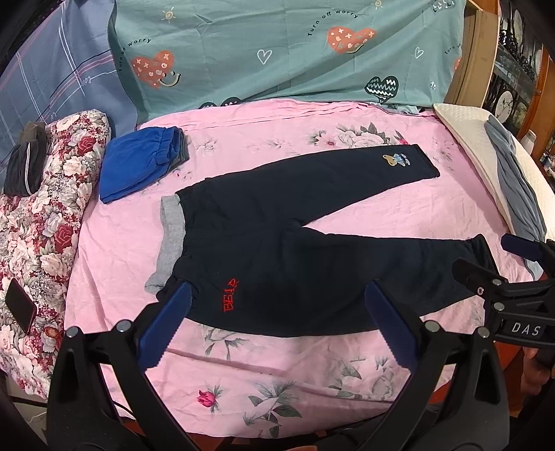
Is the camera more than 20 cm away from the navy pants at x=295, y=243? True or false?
True.
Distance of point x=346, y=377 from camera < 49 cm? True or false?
True.
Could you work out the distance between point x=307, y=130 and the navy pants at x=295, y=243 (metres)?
Around 0.329 m.
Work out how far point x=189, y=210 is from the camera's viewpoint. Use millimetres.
Around 370 mm.
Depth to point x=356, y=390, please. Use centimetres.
Around 20.1 cm.
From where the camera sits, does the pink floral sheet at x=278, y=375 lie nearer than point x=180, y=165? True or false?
True.
